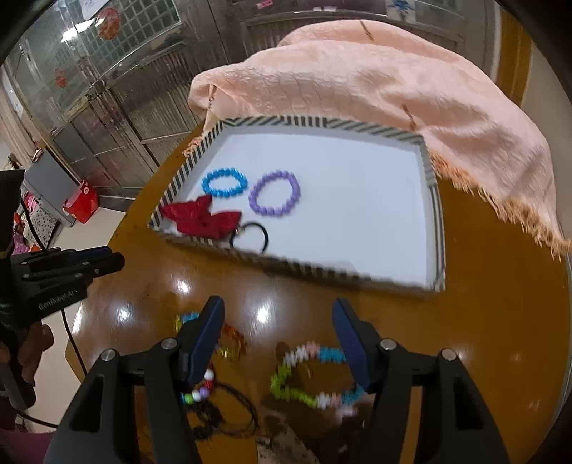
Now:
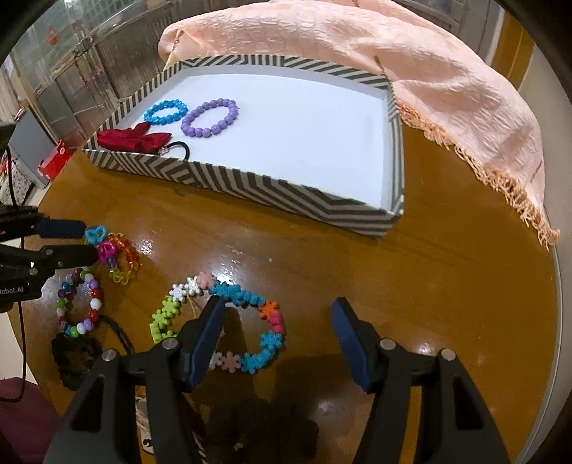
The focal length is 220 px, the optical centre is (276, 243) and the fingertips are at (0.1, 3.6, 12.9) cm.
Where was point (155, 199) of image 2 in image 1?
[244, 280]
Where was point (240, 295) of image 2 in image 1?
[339, 356]
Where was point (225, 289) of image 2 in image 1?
[328, 352]
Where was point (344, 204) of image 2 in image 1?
[408, 289]
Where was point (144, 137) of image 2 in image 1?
[216, 217]
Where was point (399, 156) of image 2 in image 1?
[440, 231]
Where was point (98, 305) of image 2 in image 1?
[211, 376]
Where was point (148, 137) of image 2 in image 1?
[219, 216]
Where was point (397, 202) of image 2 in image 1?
[440, 277]
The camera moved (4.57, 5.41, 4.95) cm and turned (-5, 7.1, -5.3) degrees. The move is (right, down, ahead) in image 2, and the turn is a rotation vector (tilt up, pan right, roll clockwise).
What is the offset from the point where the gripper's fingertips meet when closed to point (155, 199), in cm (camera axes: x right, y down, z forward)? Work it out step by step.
Match in image 1: (244, 280)
Lens distortion: too large to triangulate
Depth ≈ 17.0 cm
Right of the camera ≈ -10.7 cm
Down from the camera ≈ -3.9 cm
From the fingertips = (right, down, depth) - fingertips = (-10.7, -3.9, 17.0) - (0.1, 3.6, 12.9) = (-10.8, -7.5, 4.1) cm
If I closed now, would that point be between the fingertips? no
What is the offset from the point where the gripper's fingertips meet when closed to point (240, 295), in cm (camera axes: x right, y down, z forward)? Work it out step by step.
Match in image 1: (339, 356)
Lens distortion: too large to triangulate
Depth ≈ 12.7 cm
Right of the camera ≈ -2.2 cm
Down from the camera ≈ 3.1 cm
From the fingertips = (right, down, depth) - fingertips = (-2.2, 3.1, 12.7) - (0.1, 3.6, 12.9) = (-2.3, -0.5, -0.2) cm
If I closed now, would that point be between the fingertips? maybe
